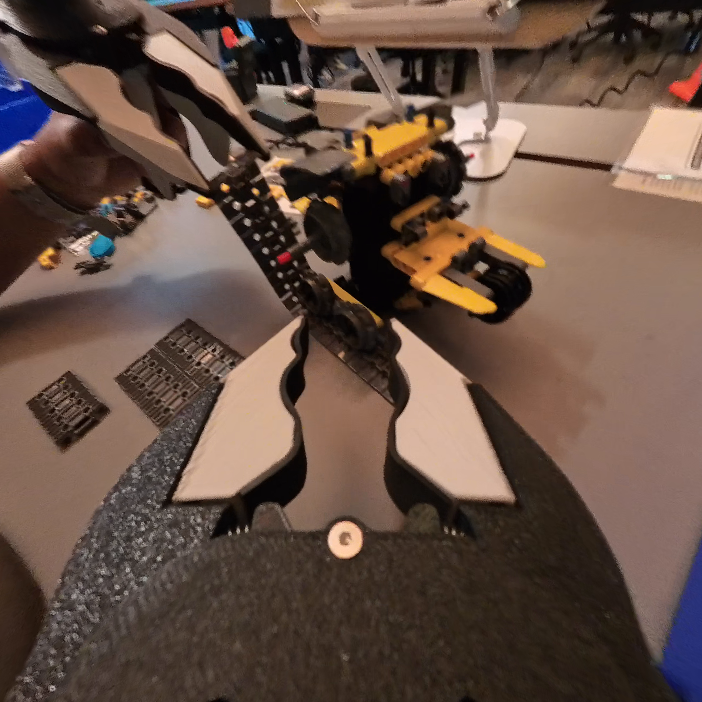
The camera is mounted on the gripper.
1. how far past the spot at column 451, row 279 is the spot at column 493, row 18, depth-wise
66 mm
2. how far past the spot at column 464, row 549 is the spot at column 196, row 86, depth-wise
128 mm
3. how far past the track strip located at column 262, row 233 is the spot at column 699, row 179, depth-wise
99 mm
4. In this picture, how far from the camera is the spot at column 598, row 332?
219 mm
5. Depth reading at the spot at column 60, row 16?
170 mm
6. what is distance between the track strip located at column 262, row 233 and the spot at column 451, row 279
130 mm
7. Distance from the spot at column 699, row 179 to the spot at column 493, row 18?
268 mm
